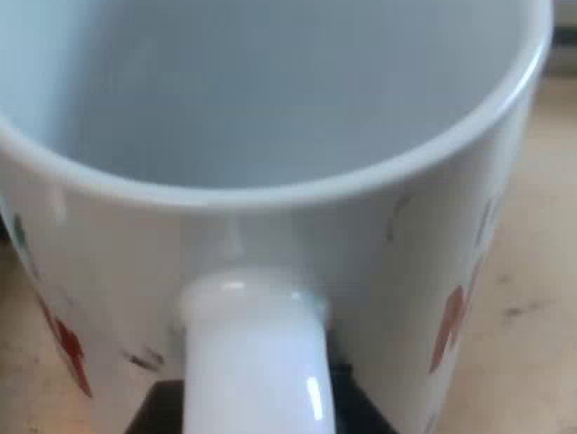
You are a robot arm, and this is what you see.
Checking the spot at pixel (239, 131) against the spot at pixel (251, 381), the farther from the camera turns out to be the spot at pixel (239, 131).
Checking the spot at pixel (406, 358) against the spot at pixel (271, 250), the farther from the camera turns out to be the spot at pixel (406, 358).
Checking the spot at pixel (417, 195) against the spot at pixel (545, 235), the farther from the camera turns out to be the spot at pixel (545, 235).
From the viewpoint of this photo, the spot at pixel (242, 318) is 99 mm away.
The distance from the spot at pixel (406, 358) to the spot at pixel (417, 195) is 43 mm.
